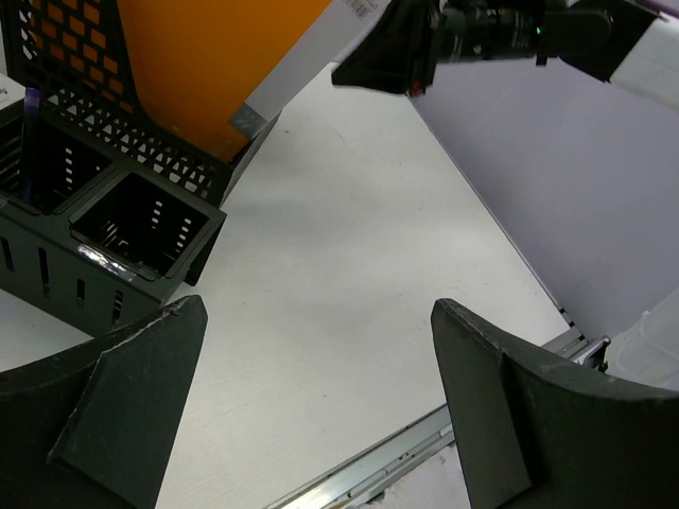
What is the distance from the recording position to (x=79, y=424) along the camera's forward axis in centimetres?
7.8

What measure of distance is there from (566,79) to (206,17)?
682 millimetres

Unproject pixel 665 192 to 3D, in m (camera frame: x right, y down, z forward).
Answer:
(0.552, -0.109, 0.680)

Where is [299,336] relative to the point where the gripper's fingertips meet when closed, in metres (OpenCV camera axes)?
(-0.032, 0.076, 0.344)

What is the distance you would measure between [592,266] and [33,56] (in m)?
0.903

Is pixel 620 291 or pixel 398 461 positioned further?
pixel 620 291

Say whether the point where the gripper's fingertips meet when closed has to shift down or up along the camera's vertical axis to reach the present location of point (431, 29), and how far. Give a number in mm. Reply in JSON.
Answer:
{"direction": "up", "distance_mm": 222}

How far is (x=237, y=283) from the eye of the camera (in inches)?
19.40

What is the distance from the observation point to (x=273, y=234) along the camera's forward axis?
21.99 inches

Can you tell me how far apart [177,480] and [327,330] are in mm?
228

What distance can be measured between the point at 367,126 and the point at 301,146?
0.190 meters

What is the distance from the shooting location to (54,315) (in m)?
0.380

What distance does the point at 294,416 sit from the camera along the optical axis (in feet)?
1.437

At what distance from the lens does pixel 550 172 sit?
2.670ft

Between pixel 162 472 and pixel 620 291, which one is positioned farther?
pixel 620 291

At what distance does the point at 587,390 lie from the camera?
0.214 ft

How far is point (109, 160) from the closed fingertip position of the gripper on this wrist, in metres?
0.290

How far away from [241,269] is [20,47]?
1.047 ft

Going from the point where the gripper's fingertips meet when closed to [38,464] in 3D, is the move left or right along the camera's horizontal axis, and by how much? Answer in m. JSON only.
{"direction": "left", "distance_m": 0.043}

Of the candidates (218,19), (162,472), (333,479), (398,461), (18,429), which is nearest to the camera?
(18,429)

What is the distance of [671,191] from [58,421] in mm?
863

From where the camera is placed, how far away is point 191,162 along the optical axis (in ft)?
1.554

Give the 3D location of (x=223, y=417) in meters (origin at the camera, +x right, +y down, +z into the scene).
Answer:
(-0.106, 0.155, 0.405)

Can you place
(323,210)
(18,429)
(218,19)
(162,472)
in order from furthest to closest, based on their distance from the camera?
(323,210)
(218,19)
(162,472)
(18,429)

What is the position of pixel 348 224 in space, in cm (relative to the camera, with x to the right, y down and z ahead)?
(2.6, -5.2, 63.9)

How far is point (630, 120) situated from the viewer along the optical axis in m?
0.702

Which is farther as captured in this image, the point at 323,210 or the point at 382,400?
the point at 323,210
